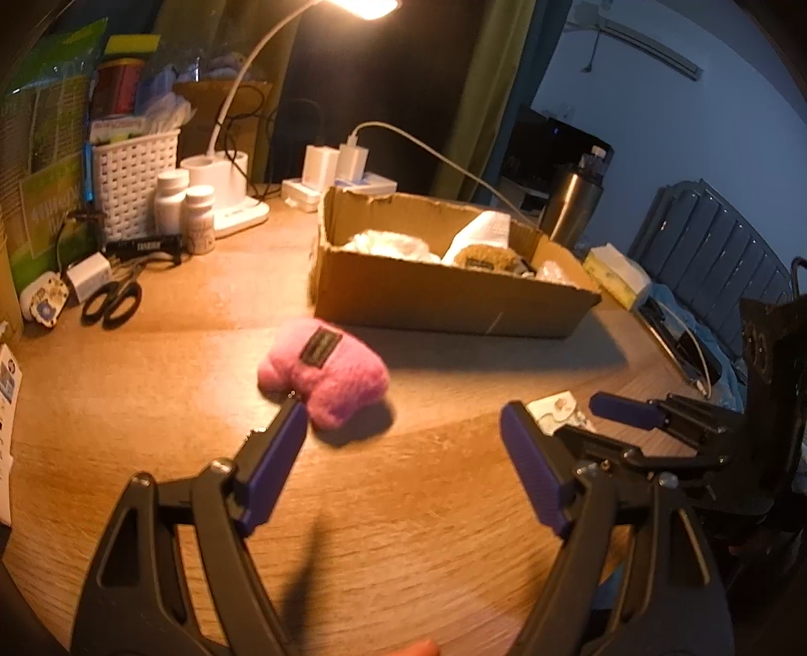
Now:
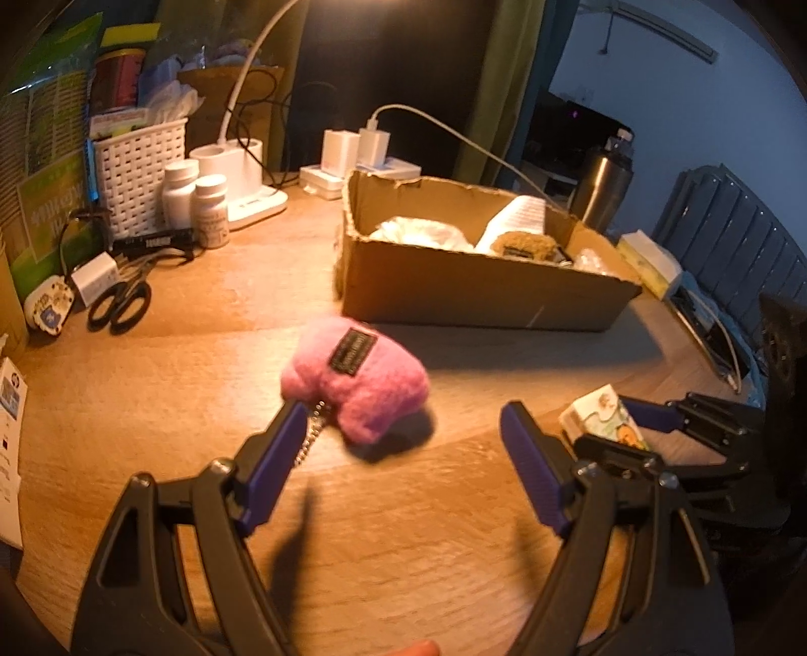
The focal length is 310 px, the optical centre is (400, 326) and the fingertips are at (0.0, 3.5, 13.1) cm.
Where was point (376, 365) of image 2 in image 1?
[341, 359]
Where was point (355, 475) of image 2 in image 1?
[321, 457]
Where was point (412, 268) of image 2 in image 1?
[378, 276]
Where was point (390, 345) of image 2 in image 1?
[353, 343]
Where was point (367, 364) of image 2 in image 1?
[333, 358]
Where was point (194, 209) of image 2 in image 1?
[183, 217]
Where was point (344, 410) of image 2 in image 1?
[312, 398]
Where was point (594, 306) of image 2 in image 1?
[554, 314]
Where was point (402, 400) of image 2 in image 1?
[362, 391]
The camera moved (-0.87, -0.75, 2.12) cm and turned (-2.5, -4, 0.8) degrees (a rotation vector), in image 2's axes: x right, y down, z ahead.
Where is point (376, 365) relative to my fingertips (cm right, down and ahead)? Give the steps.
Same point in image 1: (341, 359)
Lens distortion: small
Without the rotation = (341, 359) rotated by (2.5, 4, -0.8) degrees = (364, 346)
Shift in y = 346 - 365 = -19 px
Pixels from centre = 346 - 326 = 20 px
Depth = (focal length × move down - pixels from centre × move ahead) / shift = (310 × (-0.75) - 20 × 2.12) / (-19) = (-232.5 - 42.4) / (-19) = -274.9 / (-19) = 14.5 cm
Right of the camera = (x - centre x) × depth / focal length = (376 - 400) × 14.5 / 310 = -1.1 cm
Down from the camera = (y - centre y) × depth / focal length = (365 - 326) × 14.5 / 310 = 1.8 cm
Offset = (right, down, depth) - fingertips = (-1.1, 1.8, 14.5) - (0.0, 3.5, 13.1) = (-1.1, -1.7, 1.4) cm
Would closing now pinch that exact spot? no
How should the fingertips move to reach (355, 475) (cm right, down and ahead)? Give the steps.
Same point in image 1: (321, 457)
Lens distortion: small
Without the rotation = (321, 457) rotated by (2.5, 4, -0.8) degrees = (346, 440)
Shift in y = 440 - 475 = -35 px
Pixels from centre = 440 - 326 = 114 px
Depth = (focal length × move down - pixels from centre × move ahead) / shift = (310 × (-0.75) - 114 × 2.12) / (-35) = (-232.5 - 241.68) / (-35) = -474.18 / (-35) = 13.5 cm
Right of the camera ≈ -2.1 cm
Down from the camera ≈ 7.2 cm
Offset = (right, down, depth) - fingertips = (-2.1, 7.2, 13.5) - (0.0, 3.5, 13.1) = (-2.1, 3.7, 0.4) cm
Would closing now pinch that exact spot? no
